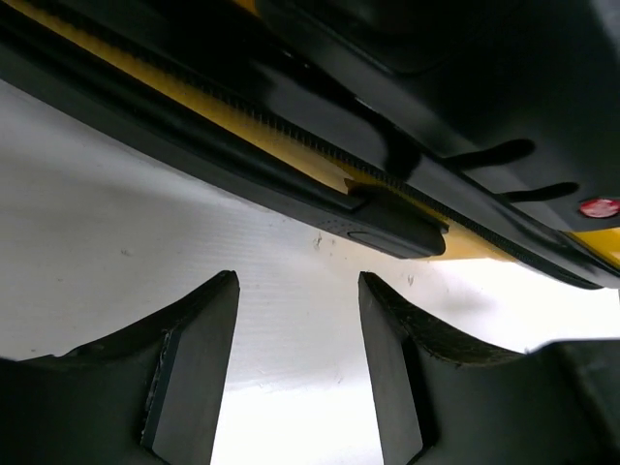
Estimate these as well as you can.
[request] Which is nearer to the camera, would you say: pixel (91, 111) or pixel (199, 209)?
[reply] Pixel (91, 111) sits closer.
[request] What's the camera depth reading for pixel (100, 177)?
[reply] I'd estimate 0.171 m.
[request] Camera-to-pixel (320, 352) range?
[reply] Roughly 0.233 m from the viewpoint.
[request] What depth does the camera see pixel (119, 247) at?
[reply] Pixel (119, 247) sits about 0.173 m away.
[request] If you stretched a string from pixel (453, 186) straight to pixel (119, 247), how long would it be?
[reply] approx 0.145 m
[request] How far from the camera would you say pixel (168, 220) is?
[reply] About 0.187 m.
